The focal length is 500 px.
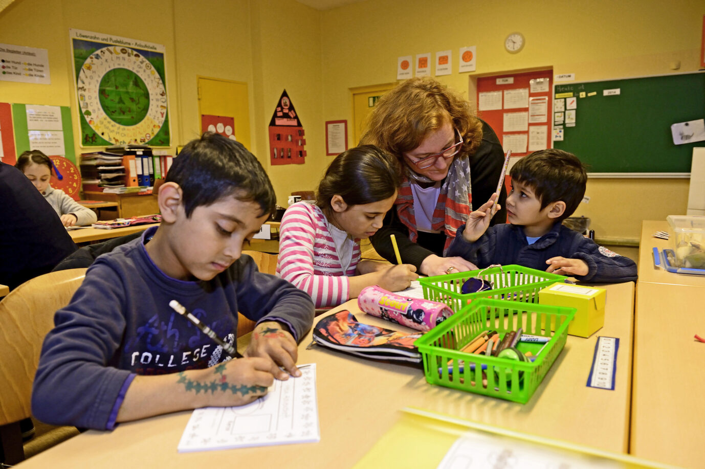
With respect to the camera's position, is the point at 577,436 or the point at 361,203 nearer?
the point at 577,436

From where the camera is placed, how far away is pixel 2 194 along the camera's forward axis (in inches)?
82.0

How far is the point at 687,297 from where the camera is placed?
4.34ft

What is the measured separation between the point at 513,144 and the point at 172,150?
3.26 metres

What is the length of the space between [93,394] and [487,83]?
16.2 feet

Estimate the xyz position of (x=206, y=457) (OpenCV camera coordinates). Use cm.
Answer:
(-19, 29, 65)

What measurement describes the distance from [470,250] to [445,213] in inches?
11.5

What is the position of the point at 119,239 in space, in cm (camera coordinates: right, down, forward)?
(-66, 1, 142)

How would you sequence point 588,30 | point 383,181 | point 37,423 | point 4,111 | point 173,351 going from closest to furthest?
1. point 173,351
2. point 383,181
3. point 37,423
4. point 4,111
5. point 588,30

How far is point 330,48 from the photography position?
5.91 m

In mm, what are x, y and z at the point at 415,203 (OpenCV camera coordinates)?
(240, -117, 1927)

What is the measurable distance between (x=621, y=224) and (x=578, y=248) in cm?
338

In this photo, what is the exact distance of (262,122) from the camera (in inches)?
210

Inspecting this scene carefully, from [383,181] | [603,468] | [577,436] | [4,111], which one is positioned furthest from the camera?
[4,111]

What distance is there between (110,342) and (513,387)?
0.64m

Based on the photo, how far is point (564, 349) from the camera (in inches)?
38.5

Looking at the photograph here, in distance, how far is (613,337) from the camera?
104 centimetres

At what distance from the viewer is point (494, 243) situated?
65.5 inches

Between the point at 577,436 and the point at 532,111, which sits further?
the point at 532,111

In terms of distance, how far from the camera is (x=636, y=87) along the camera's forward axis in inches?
167

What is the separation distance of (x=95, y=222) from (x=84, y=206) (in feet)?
0.87

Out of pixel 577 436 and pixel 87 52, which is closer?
pixel 577 436

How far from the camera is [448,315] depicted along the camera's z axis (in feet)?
3.39
